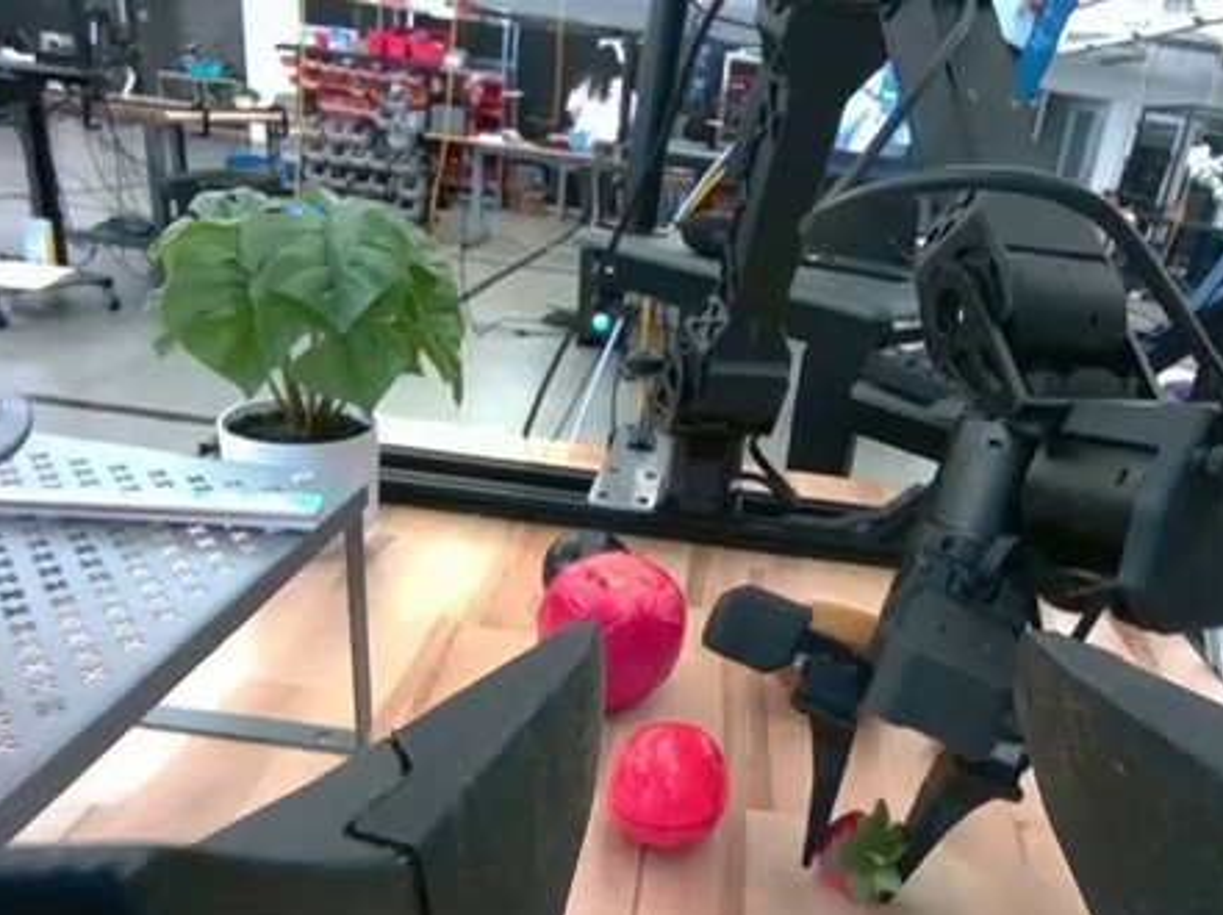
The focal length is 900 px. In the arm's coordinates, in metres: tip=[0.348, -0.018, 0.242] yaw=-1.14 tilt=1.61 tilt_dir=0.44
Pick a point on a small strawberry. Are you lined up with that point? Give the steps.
Small strawberry: at (863, 841)
Spot straight below the gripper: below the image
Offset right in the image ≈ 0.073 m
Offset up in the image ≈ 0.219 m
Image right, in the arm's axes = (cos(yaw), sin(yaw)) = (cos(-1.14), sin(-1.14)) = (0.418, -0.909)
Image up, in the arm's axes = (-sin(yaw), cos(yaw)) = (0.909, 0.418)
Move = offset right × image right + offset up × image up = 0.073 × (0.418, -0.909) + 0.219 × (0.909, 0.418) = (0.230, 0.025) m
Goal = tip + move = (0.348, -0.018) + (0.230, 0.025) = (0.578, 0.007) m
Length of the move = √(0.230² + 0.025²) = 0.231 m
Lined up (within 0.02 m)? 0.231 ≥ 0.02, so no
